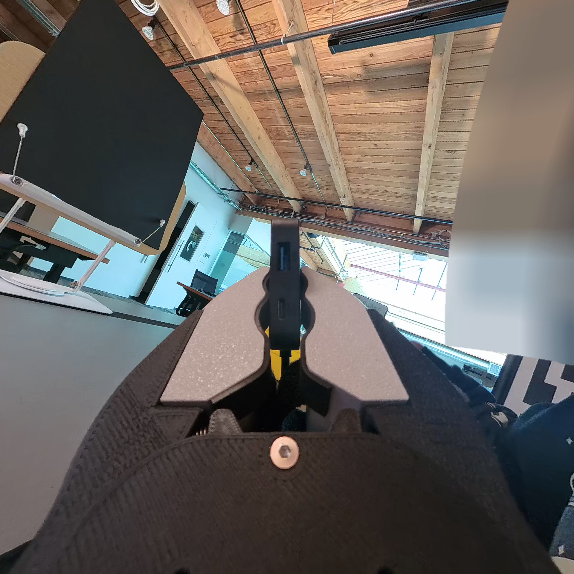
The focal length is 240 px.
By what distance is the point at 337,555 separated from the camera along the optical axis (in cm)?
3.8

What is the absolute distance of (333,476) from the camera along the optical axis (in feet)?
0.15

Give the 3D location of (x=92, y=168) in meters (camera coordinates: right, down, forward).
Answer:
(-0.367, -0.224, 0.456)

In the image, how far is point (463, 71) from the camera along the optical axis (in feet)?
6.91

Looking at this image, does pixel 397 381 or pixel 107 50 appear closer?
pixel 397 381

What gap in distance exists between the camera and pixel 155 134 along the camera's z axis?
1.859ft

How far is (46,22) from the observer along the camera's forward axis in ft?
9.27

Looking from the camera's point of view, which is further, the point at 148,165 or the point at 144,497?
the point at 148,165

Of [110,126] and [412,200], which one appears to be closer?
[110,126]

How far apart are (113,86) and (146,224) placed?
272mm

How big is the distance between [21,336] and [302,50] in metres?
3.14

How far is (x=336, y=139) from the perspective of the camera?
11.149 ft

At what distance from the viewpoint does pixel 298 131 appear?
11.766ft

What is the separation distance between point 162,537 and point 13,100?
607 millimetres

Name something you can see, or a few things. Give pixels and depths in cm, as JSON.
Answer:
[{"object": "grey worktop", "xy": [77, 357], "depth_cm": 27.5}, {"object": "switch", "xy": [284, 264], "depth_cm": 10.7}, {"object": "large dark monitor", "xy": [93, 130], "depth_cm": 45.6}]

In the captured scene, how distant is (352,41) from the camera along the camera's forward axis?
73.40 inches

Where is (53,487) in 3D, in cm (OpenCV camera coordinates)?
(-12.6, 10.8, 13.0)

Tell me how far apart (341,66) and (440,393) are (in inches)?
132.93
